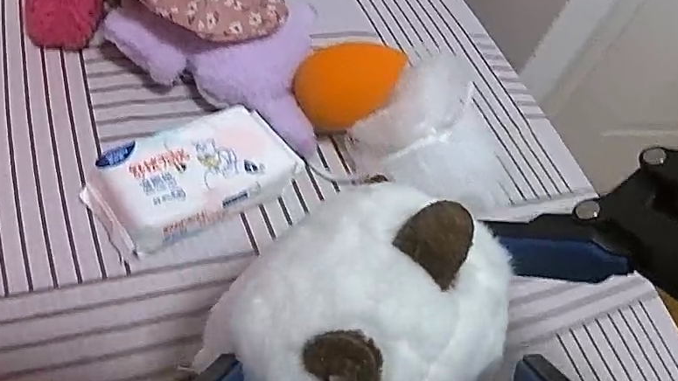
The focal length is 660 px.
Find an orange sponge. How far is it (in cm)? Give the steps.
Position in the image: (352, 86)
Edges: (300, 108), (397, 48)
Span in the image = √((397 − 300)² + (108 − 48)²) = 114 px
True span ≈ 5.3 cm
Depth = focal length × true span / span in the image = 660 × 5.3 / 114 = 30.7 cm
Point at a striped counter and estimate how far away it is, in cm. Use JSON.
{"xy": [36, 218], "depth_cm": 24.1}
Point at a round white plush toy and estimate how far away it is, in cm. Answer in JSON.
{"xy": [369, 330], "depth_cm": 14.3}
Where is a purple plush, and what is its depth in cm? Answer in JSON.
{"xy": [237, 70], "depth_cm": 29.3}
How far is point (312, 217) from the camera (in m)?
0.164
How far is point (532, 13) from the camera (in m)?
0.894
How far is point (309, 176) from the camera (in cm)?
31.0
